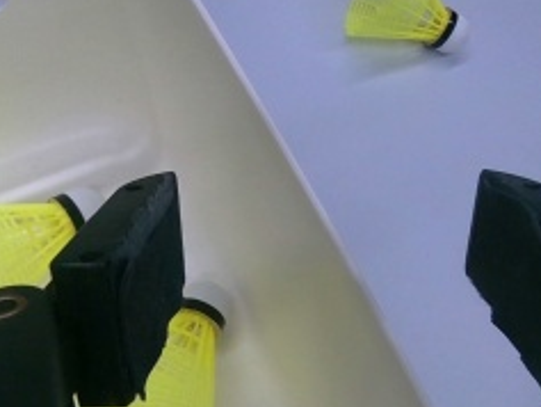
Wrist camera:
Between the surface at (87, 181) and the surface at (211, 53), which is at greater depth?

the surface at (87, 181)

depth of the cream tray seen at (295, 186)
Roughly is fine.

~5 inches

Along the viewing direction, how far away is the surface at (46, 60)? Roughly is fine.

~9 inches

Checking: how far is the surface at (505, 382) from my camera right now? Roughly is fine.

~10 inches

What is the depth value of the surface at (434, 21)? Roughly is fine.

~13 inches

The surface at (409, 216) — depth? Roughly is fine.

~12 inches

